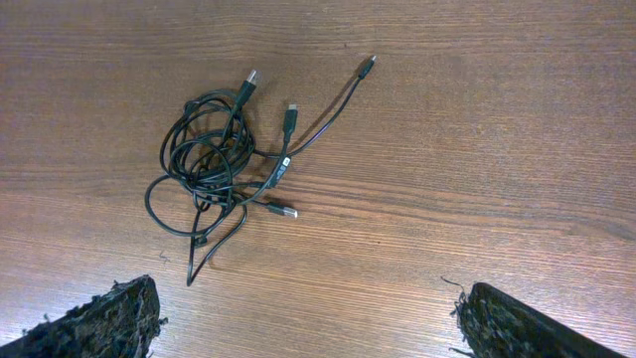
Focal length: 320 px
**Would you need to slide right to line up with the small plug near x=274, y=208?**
No.

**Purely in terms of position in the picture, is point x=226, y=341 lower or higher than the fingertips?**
Point x=226, y=341 is lower in the picture.

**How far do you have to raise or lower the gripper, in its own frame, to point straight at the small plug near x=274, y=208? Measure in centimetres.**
The gripper should go 9.1 centimetres down.

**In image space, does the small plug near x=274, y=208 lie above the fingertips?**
Yes.

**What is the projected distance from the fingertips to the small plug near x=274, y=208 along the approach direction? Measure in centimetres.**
The small plug near x=274, y=208 is 21.0 centimetres ahead.

